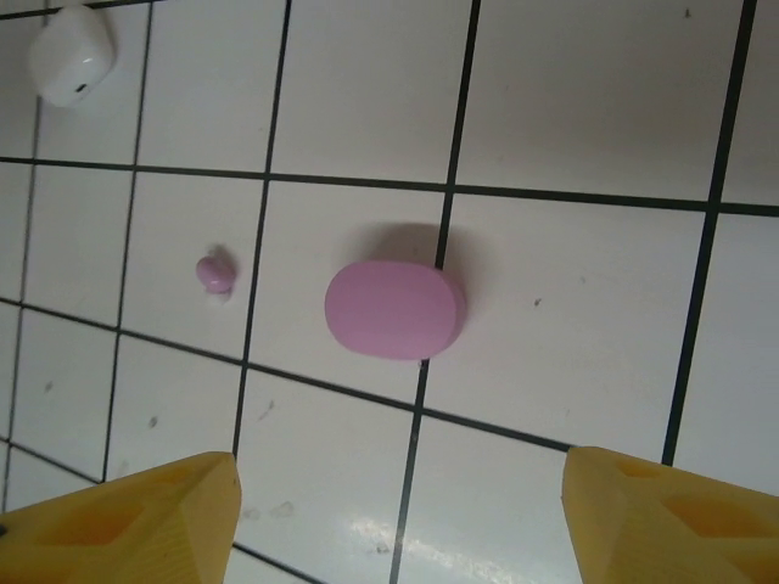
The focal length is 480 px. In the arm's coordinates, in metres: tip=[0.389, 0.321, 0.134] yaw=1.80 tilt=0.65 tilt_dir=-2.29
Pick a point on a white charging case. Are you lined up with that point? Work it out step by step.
White charging case: at (73, 55)
Going straight down, the gripper lands at: (513, 390)
Error right in the picture ≈ -0.247 m
Error up in the picture ≈ 0.192 m
Picture right, in the arm's axes = (cos(yaw), sin(yaw)) = (cos(1.80), sin(1.80)) = (-0.227, 0.974)
Picture up, in the arm's axes = (-sin(yaw), cos(yaw)) = (-0.974, -0.227)
Move = error right × picture right + error up × picture up = -0.247 × (-0.227, 0.974) + 0.192 × (-0.974, -0.227) = (-0.131, -0.284) m
New position = tip + move = (0.389, 0.321) + (-0.131, -0.284) = (0.258, 0.037) m
Length of the move = √((-0.131)² + (-0.284)²) = 0.313 m
Lined up (within 0.02 m)? 0.313 ≥ 0.02, so no
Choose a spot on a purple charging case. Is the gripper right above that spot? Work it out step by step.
Purple charging case: at (396, 308)
Going straight down, the gripper lands at: (513, 390)
Error right in the picture ≈ -0.042 m
Error up in the picture ≈ 0.035 m
Picture right, in the arm's axes = (cos(yaw), sin(yaw)) = (cos(1.80), sin(1.80)) = (-0.227, 0.974)
Picture up, in the arm's axes = (-sin(yaw), cos(yaw)) = (-0.974, -0.227)
Move = error right × picture right + error up × picture up = -0.042 × (-0.227, 0.974) + 0.035 × (-0.974, -0.227) = (-0.025, -0.049) m
New position = tip + move = (0.389, 0.321) + (-0.025, -0.049) = (0.364, 0.272) m
Length of the move = √((-0.025)² + (-0.049)²) = 0.055 m
Lined up (within 0.02 m)? 0.055 ≥ 0.02, so no
